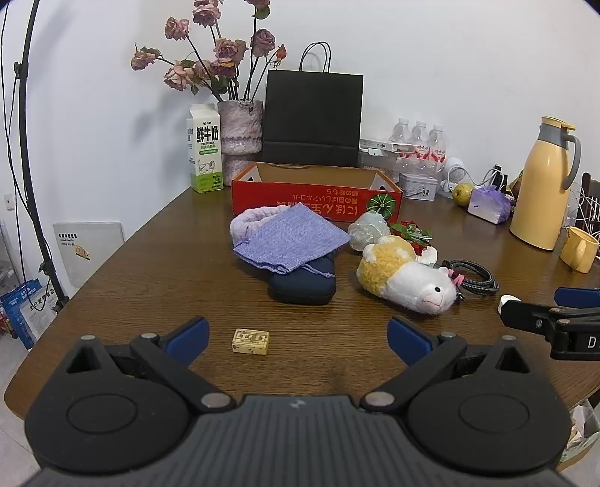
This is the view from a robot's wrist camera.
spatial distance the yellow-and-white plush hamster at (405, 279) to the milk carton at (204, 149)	58.3 centimeters
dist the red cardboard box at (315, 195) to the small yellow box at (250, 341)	33.7 centimeters
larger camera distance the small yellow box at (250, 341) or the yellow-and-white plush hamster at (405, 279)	the yellow-and-white plush hamster
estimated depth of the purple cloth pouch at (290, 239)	36.6 centimeters
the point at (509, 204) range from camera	62.3 centimeters
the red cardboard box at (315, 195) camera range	50.9 centimeters
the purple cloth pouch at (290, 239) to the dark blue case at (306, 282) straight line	8.5 centimeters
